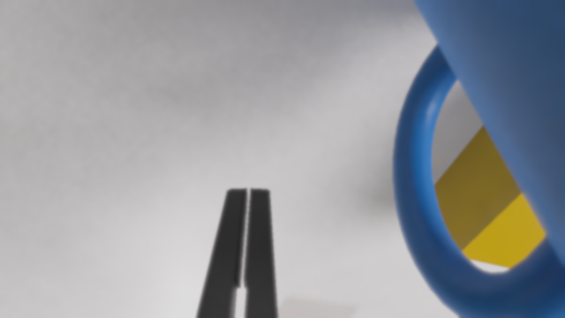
Along the camera's viewing axis, the block at <486, 206> is 142 mm out.
From the viewpoint of this photo, the surface at <289, 215> is 189 mm away.
The segment joining the surface at <274, 79> and the block at <486, 206> has a length of 83 mm.
For the surface at <88, 79> versus the surface at <365, 173>, closer to the camera is the surface at <88, 79>.
